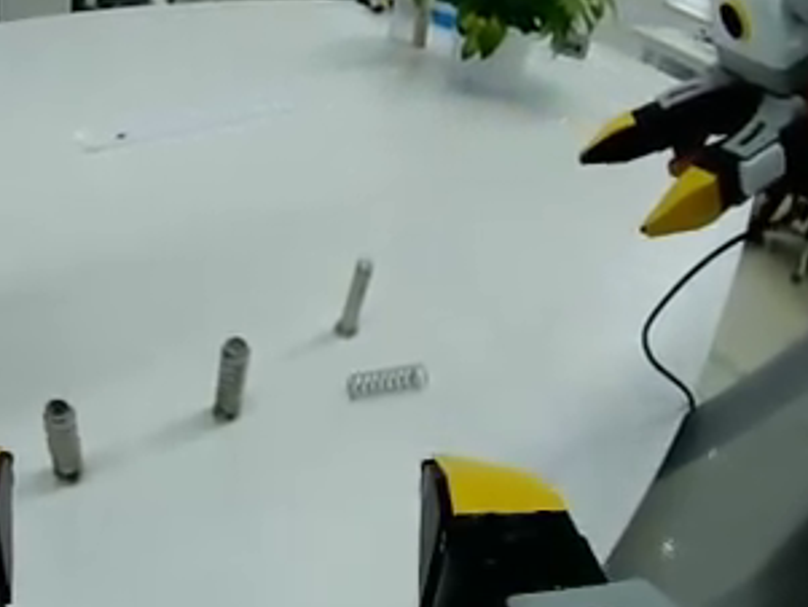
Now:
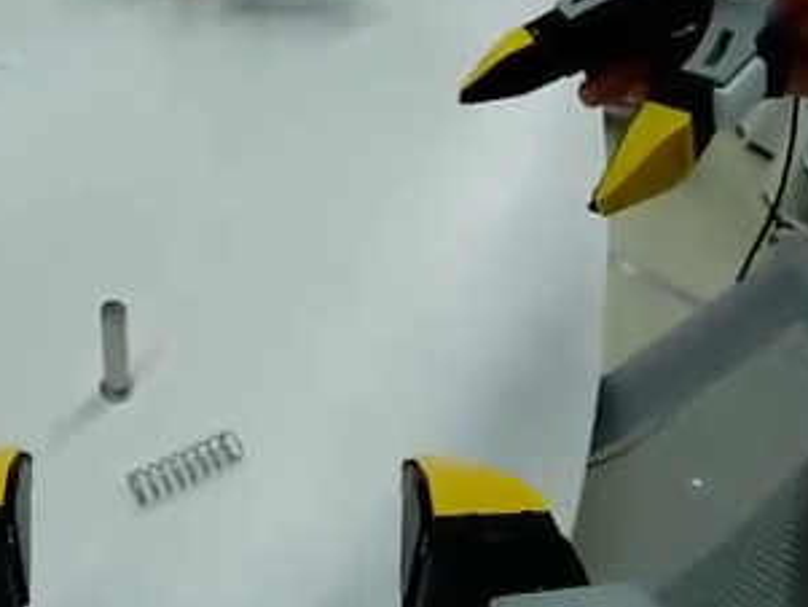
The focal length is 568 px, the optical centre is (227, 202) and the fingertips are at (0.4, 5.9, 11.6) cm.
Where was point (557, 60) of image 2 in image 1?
[651, 138]
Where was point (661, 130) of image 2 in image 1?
[694, 184]
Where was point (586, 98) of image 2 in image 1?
[673, 170]
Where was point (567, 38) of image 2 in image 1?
[662, 123]
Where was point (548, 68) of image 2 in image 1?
[645, 144]
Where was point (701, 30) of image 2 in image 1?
[747, 122]
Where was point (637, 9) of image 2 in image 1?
[716, 105]
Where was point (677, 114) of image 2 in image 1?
[707, 175]
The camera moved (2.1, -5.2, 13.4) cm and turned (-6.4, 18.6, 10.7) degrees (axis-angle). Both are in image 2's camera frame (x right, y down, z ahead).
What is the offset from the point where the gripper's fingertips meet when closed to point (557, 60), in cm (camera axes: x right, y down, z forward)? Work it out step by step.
Same point in image 1: (651, 138)
Lens distortion: too large to triangulate
Depth by eye ≈ 23.5 cm
Right of the camera ≈ 15.9 cm
Down from the camera ≈ -6.9 cm
From the fingertips = (right, down, depth) - fingertips = (15.9, -6.9, 23.5) - (0.4, 5.9, 11.6) = (15.5, -12.8, 11.9) cm
Between the fingers? no
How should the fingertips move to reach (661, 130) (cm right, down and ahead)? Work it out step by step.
Same point in image 1: (694, 184)
Lens distortion: too large to triangulate
Depth by eye ≈ 15.3 cm
Right of the camera ≈ 15.0 cm
Down from the camera ≈ -2.5 cm
From the fingertips = (right, down, depth) - fingertips = (15.0, -2.5, 15.3) - (0.4, 5.9, 11.6) = (14.6, -8.4, 3.7) cm
Between the fingers? no
